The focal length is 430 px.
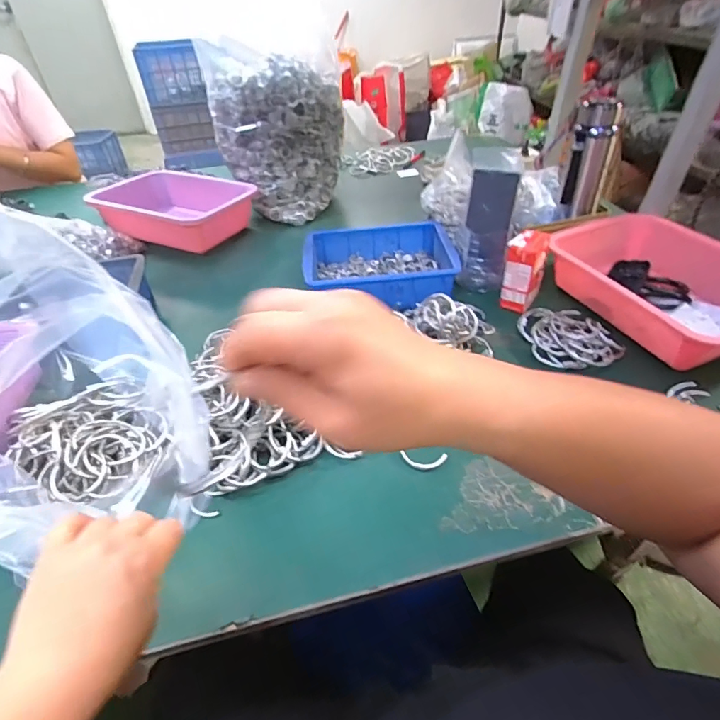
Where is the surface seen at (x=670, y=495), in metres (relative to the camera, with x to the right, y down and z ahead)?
(0.167, 0.073, 0.233)

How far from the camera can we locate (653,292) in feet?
2.125

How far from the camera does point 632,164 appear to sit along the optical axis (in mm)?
1753

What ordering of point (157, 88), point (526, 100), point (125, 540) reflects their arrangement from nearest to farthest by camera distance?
point (125, 540)
point (526, 100)
point (157, 88)

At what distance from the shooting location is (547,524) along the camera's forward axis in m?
0.426

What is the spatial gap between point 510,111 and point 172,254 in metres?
1.815

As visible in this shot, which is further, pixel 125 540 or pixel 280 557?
pixel 280 557

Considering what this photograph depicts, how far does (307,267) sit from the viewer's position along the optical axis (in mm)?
681

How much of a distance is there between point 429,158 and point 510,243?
2.184ft

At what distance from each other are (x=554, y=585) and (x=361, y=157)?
3.485 ft

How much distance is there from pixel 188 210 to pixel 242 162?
0.643 feet

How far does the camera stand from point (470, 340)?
61.4 cm

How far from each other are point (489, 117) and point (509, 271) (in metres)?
1.793

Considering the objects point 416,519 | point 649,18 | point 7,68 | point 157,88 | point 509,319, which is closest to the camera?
point 416,519

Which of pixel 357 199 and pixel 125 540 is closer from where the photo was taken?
pixel 125 540

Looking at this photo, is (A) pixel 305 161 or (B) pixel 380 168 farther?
(B) pixel 380 168

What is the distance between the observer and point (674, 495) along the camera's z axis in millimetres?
232

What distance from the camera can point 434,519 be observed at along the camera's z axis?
44.3 cm

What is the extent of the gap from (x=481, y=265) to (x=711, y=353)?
331 mm

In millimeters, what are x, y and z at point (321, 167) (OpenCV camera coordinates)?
(-86, -428, 950)

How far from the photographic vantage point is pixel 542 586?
61.1cm

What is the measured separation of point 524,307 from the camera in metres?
0.664

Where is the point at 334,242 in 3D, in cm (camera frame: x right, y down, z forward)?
(-4.5, -21.2, 76.6)
